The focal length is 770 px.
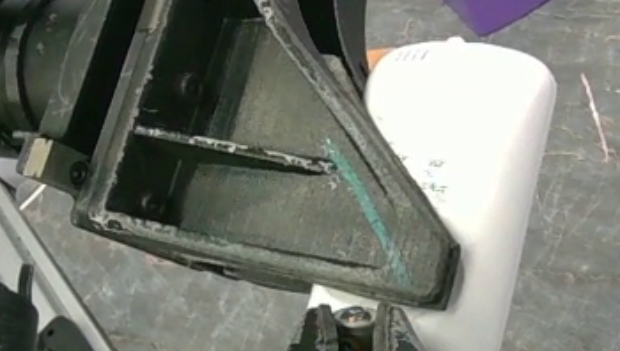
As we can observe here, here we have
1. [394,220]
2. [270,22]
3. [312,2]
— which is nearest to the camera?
[394,220]

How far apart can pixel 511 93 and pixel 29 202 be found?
58.7cm

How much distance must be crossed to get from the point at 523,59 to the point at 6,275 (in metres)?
0.558

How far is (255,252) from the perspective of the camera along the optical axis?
165 millimetres

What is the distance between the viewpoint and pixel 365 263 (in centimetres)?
15.6

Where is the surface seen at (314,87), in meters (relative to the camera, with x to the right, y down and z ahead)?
(0.002, -0.019, 0.173)

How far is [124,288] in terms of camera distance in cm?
55.9

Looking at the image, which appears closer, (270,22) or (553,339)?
(270,22)

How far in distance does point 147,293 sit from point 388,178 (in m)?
0.416

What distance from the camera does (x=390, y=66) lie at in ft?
0.587

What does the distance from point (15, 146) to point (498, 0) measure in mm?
361

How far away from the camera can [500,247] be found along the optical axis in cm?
15.7

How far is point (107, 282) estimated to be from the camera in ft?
1.873

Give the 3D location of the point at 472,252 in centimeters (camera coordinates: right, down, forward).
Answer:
(3.4, 1.6, 15.4)

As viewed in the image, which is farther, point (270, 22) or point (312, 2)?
point (312, 2)

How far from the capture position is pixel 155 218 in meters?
0.183

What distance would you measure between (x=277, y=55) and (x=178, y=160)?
0.034 m

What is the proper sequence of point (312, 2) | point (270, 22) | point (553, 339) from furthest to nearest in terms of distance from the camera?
1. point (553, 339)
2. point (312, 2)
3. point (270, 22)

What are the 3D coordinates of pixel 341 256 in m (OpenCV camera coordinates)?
(0.007, 0.017, 0.159)

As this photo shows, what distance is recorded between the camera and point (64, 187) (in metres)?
0.182

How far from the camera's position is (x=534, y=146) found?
0.539 feet

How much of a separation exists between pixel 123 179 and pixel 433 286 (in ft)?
0.251

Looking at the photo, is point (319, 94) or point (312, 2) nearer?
point (319, 94)
